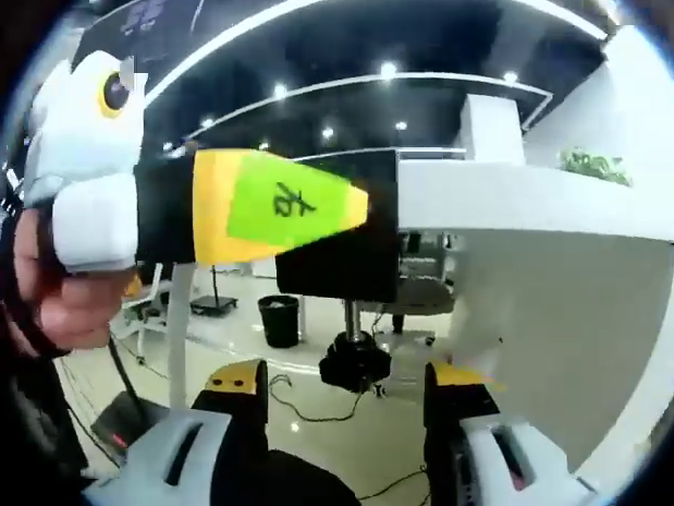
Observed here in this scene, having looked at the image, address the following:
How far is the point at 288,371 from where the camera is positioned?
1.10m

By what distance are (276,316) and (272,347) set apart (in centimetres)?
22.1

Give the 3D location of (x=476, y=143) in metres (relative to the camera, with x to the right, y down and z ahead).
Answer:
(1.808, -1.441, 2.357)

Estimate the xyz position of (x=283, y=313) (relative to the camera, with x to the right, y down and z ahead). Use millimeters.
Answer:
(-325, 366, 1337)

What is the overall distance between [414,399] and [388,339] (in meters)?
0.56

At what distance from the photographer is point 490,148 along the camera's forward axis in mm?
2304

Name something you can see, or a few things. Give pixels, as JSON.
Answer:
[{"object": "black block", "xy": [338, 248]}, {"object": "knobbed screw", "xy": [353, 354]}]

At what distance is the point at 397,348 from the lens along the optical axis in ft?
4.22

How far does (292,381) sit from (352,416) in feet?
1.24

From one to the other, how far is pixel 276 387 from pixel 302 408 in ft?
0.65

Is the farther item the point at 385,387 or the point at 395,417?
the point at 385,387

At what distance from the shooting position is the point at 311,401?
858mm

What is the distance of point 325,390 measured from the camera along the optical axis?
937 mm

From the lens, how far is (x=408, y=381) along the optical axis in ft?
3.13

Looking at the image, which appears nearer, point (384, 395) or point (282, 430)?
point (282, 430)

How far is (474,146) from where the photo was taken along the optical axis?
2.40 metres

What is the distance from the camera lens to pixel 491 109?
217.8 cm
